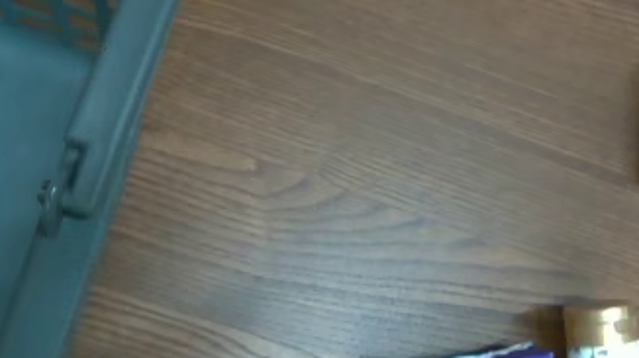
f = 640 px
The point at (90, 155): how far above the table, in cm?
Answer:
about 28.0 cm
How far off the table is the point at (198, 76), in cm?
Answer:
about 0.0 cm
